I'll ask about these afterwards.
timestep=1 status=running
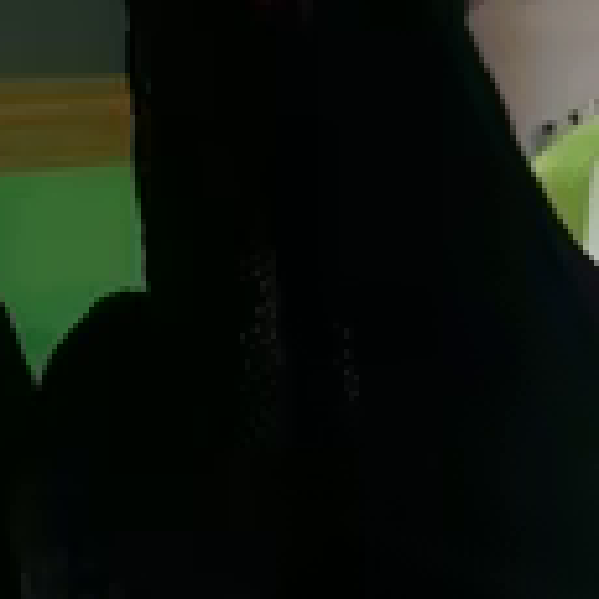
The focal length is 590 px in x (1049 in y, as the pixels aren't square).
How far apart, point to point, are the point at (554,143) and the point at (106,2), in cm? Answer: Approx. 294.6 centimeters.
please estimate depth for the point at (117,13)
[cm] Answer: Approx. 24.0 centimeters.
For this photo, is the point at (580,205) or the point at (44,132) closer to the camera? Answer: The point at (44,132).
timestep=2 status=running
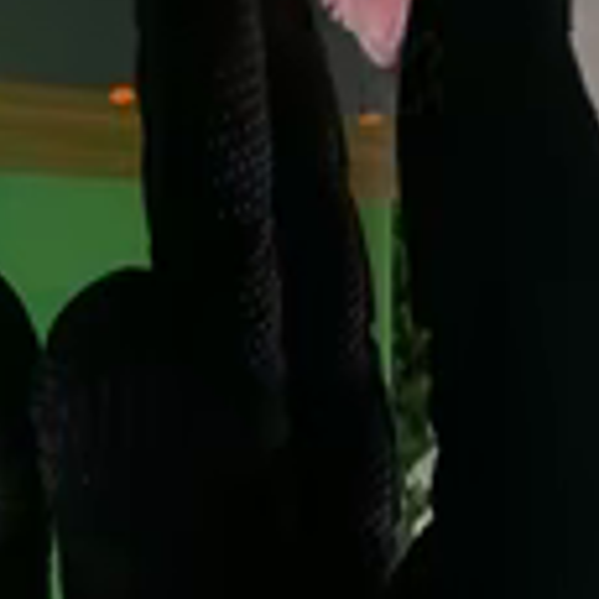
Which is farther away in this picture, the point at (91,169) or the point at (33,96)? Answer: The point at (91,169).
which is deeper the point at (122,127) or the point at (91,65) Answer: The point at (122,127).
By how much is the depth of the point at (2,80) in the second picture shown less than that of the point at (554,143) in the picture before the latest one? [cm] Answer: 263.4 centimeters.
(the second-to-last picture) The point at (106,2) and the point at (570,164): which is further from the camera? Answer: The point at (570,164).
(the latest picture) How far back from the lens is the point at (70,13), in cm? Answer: Approx. 23.5 centimeters.
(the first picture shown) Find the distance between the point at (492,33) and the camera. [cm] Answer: Approx. 36.2 centimeters.
